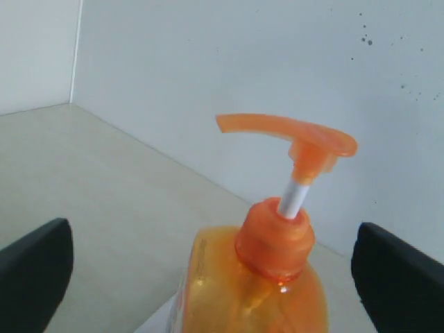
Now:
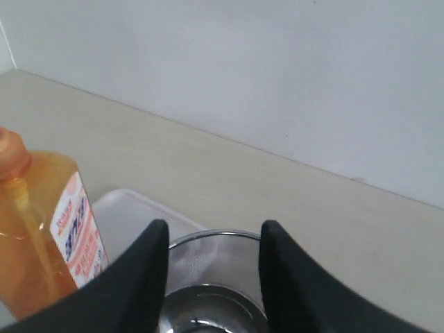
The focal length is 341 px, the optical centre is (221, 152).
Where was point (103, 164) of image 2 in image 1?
[176, 232]
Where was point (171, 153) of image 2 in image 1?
hidden
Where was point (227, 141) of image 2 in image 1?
hidden
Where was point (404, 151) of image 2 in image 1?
out of view
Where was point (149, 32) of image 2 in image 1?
[261, 103]
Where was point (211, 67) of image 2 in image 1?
hidden
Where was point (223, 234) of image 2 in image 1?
out of view
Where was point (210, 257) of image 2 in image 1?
out of view
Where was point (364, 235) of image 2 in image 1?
out of view
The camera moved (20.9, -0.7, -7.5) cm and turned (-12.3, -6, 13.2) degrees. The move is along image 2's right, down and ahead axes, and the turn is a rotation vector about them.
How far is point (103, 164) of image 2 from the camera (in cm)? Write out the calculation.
Match in image 1: (176, 232)
Lens distortion: small
With the camera's turn undone = (176, 232) rotated by (12.3, 6, -13.2) degrees = (223, 161)
Disparity in x = 223 - 103 = 120 px
Pixels from centre = 223 - 221 = 2 px
Depth = (focal length × move right - pixels from centre × move ahead) / disparity = (341 × 20.9 - 2 × (-7.5)) / 120 = (7126.9 - (-15)) / 120 = 7141.9 / 120 = 59.5 cm
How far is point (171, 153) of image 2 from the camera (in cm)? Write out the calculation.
Match in image 1: hidden, so can't triangulate
Estimated depth ≈ 63.4 cm
